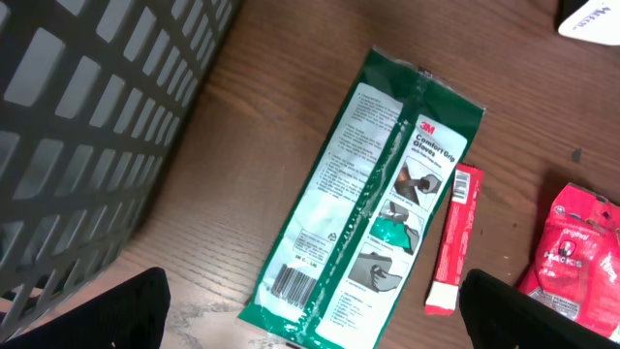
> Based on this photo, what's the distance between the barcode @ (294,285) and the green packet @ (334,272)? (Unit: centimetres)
Roughly 4.1 centimetres.
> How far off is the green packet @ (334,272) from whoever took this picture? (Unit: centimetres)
Somewhere near 30.5 centimetres.
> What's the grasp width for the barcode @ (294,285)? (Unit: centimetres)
Around 3.4 centimetres, I'd say.
